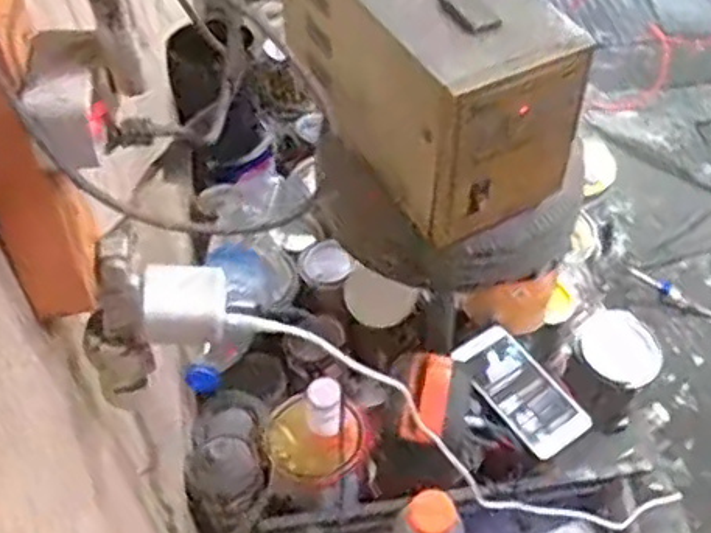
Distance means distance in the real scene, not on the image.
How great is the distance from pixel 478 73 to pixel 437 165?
0.238ft

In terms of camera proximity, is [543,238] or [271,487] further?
[271,487]

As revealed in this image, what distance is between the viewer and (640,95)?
2059mm

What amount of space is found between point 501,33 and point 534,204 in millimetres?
149

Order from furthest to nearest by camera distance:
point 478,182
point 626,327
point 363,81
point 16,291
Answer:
point 626,327
point 363,81
point 478,182
point 16,291

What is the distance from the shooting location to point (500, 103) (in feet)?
1.939

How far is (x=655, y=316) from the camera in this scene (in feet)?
5.432

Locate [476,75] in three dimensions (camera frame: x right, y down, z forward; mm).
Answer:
(81, -127, 580)

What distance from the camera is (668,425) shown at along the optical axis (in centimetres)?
153.3

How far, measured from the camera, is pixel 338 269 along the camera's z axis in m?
0.995

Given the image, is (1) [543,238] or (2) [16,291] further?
(1) [543,238]

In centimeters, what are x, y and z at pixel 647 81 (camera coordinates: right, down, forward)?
(71.0, -45.0, 207.4)

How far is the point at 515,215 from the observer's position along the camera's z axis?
0.690 m

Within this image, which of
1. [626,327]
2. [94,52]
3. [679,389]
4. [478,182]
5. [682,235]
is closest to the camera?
[94,52]

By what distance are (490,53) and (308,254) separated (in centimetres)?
45.8

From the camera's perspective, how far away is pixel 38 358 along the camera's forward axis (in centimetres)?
43.4

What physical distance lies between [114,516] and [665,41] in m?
1.977

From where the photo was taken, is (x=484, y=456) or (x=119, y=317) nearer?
(x=119, y=317)

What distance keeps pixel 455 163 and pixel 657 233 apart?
51.02 inches

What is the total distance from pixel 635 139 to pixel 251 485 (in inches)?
56.62

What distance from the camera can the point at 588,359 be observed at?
0.930 meters

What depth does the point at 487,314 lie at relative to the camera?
95.0 cm

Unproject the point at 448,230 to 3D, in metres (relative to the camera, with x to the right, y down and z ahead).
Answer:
(0.071, -0.027, 0.666)
